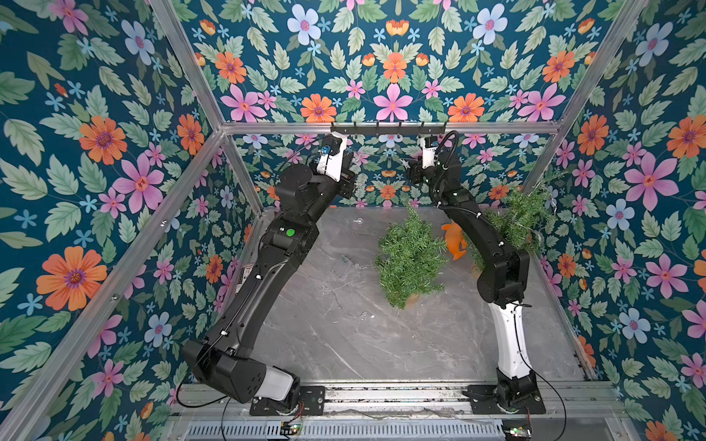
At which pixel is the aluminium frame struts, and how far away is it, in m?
(227, 131), 0.946 m
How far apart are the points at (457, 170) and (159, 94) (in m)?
0.811
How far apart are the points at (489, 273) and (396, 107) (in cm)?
62.6
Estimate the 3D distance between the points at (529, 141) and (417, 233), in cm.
66.8
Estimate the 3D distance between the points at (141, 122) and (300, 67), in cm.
44.2
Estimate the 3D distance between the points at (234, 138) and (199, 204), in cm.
28.7
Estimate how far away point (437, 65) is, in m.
0.807
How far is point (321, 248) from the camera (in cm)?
109.7
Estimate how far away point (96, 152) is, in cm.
55.2
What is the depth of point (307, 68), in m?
0.807
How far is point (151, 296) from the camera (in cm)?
69.0
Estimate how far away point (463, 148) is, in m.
1.040
